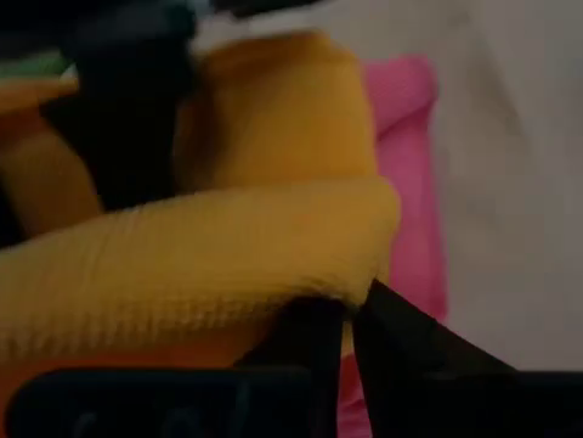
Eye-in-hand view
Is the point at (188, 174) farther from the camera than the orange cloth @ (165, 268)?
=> yes
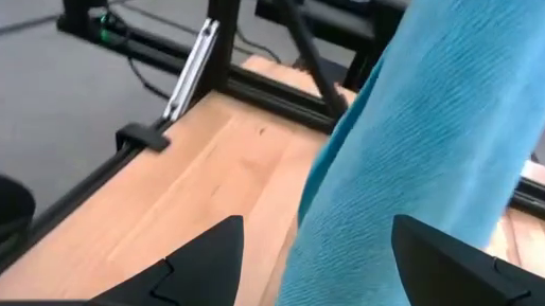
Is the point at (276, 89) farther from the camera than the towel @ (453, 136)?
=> yes
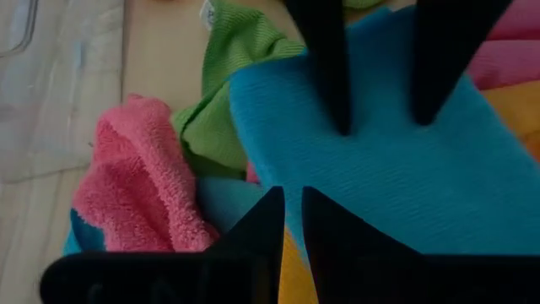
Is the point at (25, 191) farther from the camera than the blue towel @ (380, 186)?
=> yes
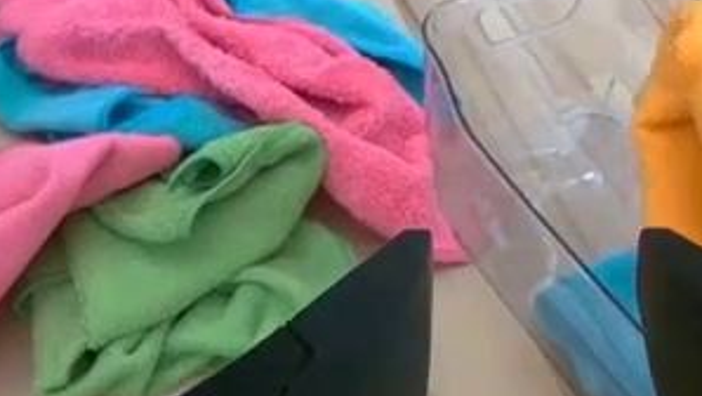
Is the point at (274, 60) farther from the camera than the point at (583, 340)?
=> yes
